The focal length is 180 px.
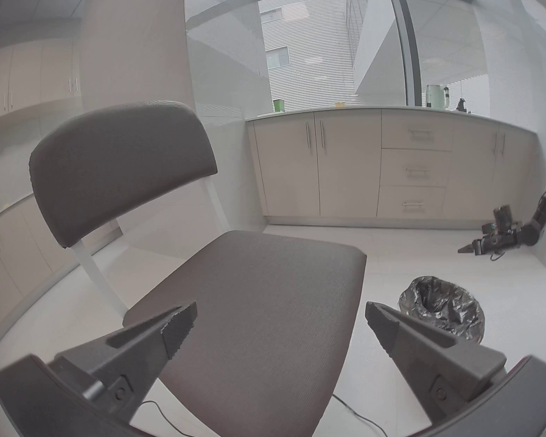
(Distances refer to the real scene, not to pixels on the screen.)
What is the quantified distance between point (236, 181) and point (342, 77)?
1226mm

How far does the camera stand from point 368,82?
1.112 metres

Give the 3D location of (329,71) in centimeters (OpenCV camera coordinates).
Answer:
(45.9, -119.5, 118.3)

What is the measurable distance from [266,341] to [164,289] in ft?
0.778

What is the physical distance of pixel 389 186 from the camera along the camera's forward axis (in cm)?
96.7

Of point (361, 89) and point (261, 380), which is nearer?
point (261, 380)

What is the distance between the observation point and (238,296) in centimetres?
28.7

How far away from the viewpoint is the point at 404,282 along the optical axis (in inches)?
28.64

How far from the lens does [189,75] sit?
22.45 inches

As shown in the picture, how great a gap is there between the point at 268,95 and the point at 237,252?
142.2cm

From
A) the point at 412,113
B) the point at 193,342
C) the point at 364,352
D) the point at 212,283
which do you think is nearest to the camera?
the point at 193,342

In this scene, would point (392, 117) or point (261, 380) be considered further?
point (392, 117)

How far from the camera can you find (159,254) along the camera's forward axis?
1.225 m

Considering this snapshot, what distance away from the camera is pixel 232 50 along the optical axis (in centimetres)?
79.2

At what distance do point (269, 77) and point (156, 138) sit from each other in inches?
58.95

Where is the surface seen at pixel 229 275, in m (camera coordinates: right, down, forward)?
(-0.084, 0.110, 0.335)

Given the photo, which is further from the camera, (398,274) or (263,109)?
(263,109)

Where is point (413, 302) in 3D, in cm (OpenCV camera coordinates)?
(38.7, 23.3, 39.4)

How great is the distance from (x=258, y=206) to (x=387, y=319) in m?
1.221

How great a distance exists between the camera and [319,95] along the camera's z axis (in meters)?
1.305

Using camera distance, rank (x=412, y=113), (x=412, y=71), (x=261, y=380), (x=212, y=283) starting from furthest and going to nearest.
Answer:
(x=412, y=71) > (x=412, y=113) > (x=212, y=283) > (x=261, y=380)

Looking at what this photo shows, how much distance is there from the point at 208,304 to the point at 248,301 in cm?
7.0

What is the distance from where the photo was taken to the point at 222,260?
384 mm
